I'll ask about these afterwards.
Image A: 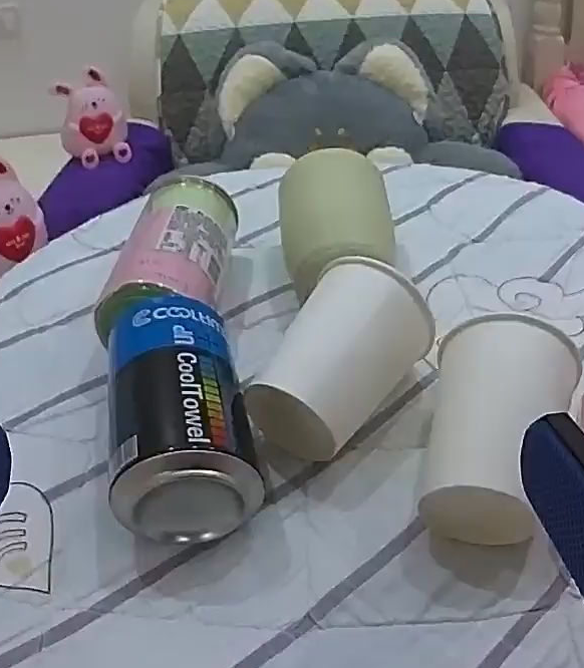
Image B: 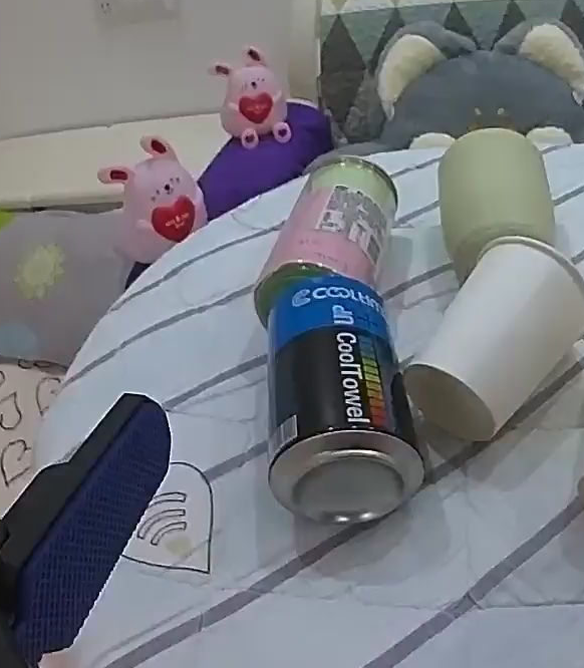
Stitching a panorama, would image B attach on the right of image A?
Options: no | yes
no

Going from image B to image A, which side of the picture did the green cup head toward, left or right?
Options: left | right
left

